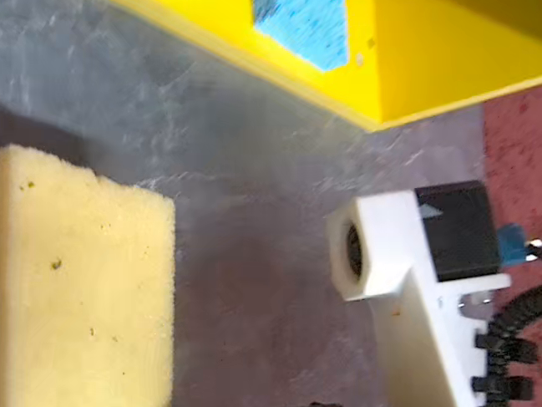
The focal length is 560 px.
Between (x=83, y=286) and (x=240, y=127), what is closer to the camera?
(x=83, y=286)

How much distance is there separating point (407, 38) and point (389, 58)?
0.016m

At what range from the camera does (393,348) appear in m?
0.203

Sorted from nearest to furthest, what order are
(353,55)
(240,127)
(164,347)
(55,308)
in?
(55,308)
(164,347)
(240,127)
(353,55)

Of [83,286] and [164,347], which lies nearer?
[83,286]

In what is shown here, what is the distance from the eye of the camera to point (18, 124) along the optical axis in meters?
0.202

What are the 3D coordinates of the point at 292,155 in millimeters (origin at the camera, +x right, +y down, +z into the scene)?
(10, -25, 363)

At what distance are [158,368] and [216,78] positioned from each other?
0.171 metres

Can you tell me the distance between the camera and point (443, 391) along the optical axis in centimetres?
18.6

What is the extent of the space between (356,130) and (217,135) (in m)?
0.165

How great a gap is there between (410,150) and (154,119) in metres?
0.307

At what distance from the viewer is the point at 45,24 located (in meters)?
0.221

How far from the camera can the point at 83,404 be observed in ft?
0.492

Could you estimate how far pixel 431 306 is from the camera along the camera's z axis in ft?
0.624

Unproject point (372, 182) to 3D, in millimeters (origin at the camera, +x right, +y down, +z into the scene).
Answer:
(71, -11, 456)

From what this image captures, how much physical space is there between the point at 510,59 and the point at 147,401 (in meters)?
0.325

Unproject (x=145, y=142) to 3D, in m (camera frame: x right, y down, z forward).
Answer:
(-0.058, -0.025, 0.258)

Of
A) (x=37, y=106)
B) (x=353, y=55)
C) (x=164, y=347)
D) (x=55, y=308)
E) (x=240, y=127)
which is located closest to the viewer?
(x=55, y=308)

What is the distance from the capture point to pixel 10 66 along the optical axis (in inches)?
8.05

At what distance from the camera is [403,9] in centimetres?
44.9

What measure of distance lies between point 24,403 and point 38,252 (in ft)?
0.124

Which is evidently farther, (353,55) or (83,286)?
(353,55)

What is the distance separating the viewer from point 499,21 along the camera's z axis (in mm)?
412
